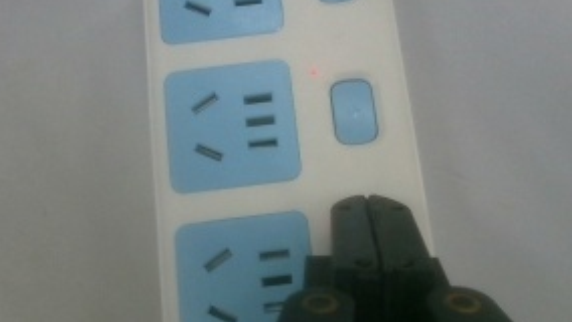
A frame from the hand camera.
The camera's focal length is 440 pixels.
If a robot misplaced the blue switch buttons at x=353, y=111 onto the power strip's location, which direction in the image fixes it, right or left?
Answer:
right
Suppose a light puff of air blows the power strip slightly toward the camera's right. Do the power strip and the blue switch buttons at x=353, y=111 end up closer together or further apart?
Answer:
closer together
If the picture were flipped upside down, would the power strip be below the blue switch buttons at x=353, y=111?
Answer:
no
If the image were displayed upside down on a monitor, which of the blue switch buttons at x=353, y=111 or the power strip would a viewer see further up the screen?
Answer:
the power strip
